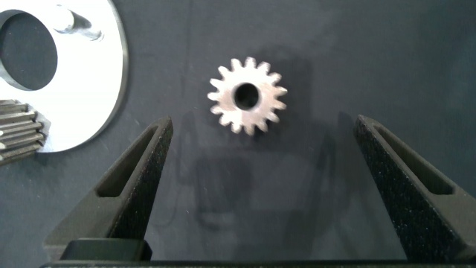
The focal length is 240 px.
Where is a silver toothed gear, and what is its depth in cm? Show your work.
Pixel: (248, 78)
Endpoints: (230, 123), (267, 63)
Size in pixels = √((267 − 230)² + (123 − 63)²) = 70 px
True size ≈ 3.8 cm
Depth = focal length × true size ÷ size in pixels = 240 × 3.8 ÷ 70 = 13.0 cm
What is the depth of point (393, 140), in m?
0.10
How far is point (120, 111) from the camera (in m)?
0.17
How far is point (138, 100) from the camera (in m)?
0.16
